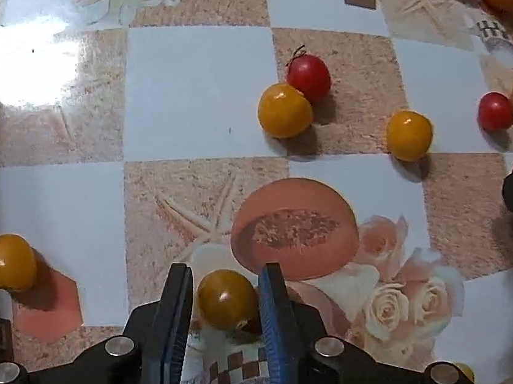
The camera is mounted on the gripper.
Measuring each object's horizontal distance from the right edge of the image, which is closer, the yellow cherry tomato @ (284, 109) or the red tomato @ (495, 111)? The red tomato.
Which way would you flick the yellow cherry tomato @ (284, 109), left or right from the camera's view, to widen its gap to the red tomato @ (495, 111)? Left.
